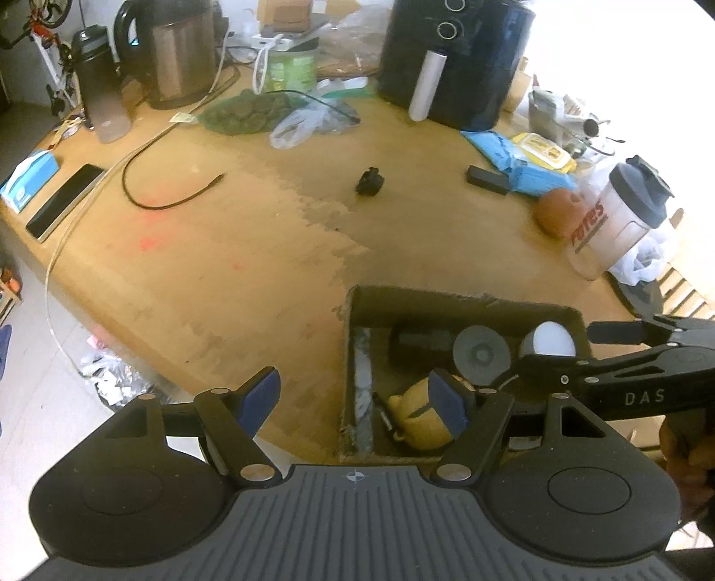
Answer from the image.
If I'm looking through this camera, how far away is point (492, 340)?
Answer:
About 28.6 centimetres.
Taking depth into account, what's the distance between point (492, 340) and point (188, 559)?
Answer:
About 29.4 centimetres.
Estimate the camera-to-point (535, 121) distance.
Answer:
About 52.9 centimetres.
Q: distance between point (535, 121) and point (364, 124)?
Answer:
About 35.3 centimetres.
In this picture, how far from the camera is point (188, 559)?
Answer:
About 3.5 centimetres.
